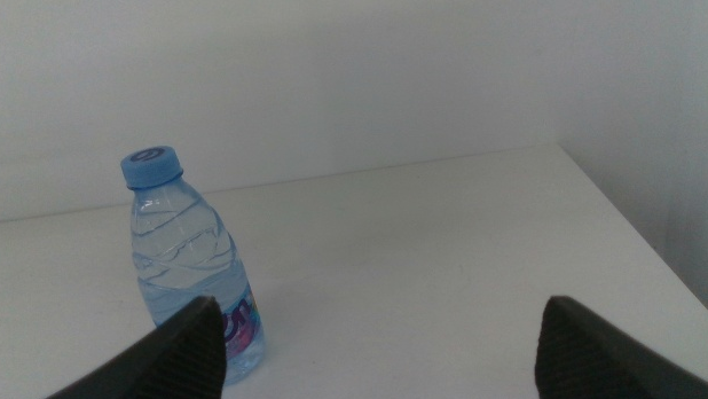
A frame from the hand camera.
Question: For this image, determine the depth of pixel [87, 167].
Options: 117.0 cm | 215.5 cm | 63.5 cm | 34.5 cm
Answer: 63.5 cm

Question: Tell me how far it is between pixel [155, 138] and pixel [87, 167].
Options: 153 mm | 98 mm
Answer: 98 mm

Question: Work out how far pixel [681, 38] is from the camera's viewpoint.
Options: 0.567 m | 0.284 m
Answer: 0.567 m

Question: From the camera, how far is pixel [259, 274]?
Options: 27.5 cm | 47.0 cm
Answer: 47.0 cm

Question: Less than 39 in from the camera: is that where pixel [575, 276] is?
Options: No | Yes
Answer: Yes

